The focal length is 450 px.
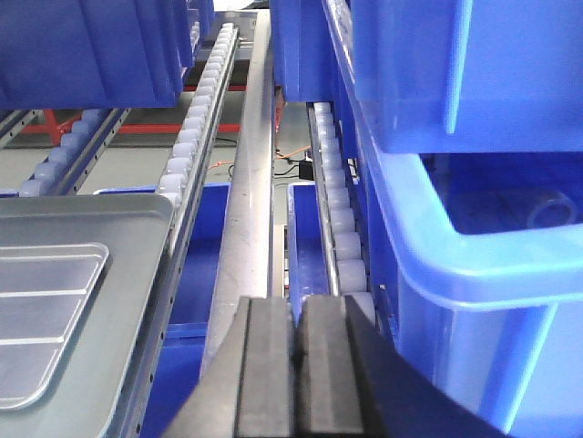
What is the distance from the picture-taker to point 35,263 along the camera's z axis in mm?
371

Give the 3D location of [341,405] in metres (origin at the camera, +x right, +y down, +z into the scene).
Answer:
(0.008, 0.034, 0.077)

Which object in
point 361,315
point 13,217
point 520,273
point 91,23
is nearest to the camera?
point 361,315

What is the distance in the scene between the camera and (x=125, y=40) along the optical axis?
1.930ft

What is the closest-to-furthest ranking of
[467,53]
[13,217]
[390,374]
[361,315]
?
1. [390,374]
2. [361,315]
3. [467,53]
4. [13,217]

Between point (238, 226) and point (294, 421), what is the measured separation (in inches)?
12.01

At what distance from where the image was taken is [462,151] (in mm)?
195

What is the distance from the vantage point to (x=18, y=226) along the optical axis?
16.34 inches

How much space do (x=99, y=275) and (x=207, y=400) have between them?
0.32 metres

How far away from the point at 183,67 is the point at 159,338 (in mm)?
485

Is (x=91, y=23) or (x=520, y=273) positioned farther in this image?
(x=91, y=23)

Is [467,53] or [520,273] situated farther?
[467,53]

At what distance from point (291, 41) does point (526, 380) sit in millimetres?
516

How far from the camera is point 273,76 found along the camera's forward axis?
0.69m

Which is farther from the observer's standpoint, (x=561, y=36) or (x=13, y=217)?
(x=13, y=217)

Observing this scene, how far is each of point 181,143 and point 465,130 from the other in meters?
0.43

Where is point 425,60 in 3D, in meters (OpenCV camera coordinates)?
(0.051, -0.054, 0.173)

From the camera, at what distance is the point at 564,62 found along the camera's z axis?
0.17 meters

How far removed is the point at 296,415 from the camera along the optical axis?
0.08 meters

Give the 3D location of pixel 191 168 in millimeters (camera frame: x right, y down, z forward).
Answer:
(-117, -41, 532)

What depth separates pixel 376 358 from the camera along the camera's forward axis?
0.276ft

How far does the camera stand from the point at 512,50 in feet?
0.56
